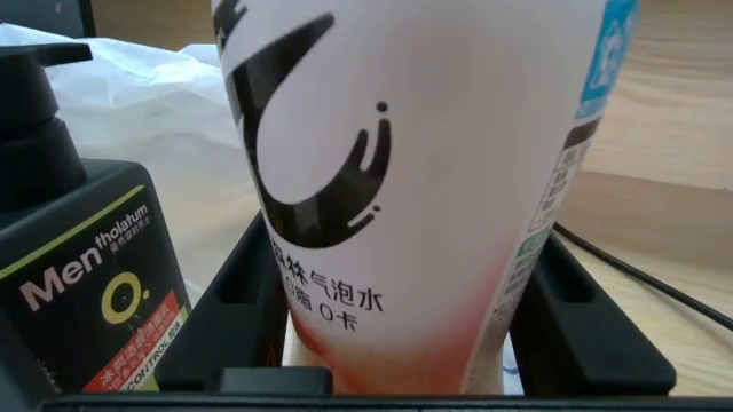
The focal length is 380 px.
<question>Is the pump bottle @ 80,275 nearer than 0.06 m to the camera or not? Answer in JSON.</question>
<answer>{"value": false}</answer>
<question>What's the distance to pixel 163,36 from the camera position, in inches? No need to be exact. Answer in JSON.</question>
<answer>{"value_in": 18}</answer>
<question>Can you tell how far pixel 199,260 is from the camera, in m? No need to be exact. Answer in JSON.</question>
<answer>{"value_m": 0.21}</answer>
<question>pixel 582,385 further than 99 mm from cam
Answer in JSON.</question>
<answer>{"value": false}</answer>
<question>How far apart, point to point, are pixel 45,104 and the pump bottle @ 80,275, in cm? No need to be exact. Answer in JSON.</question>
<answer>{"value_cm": 4}</answer>
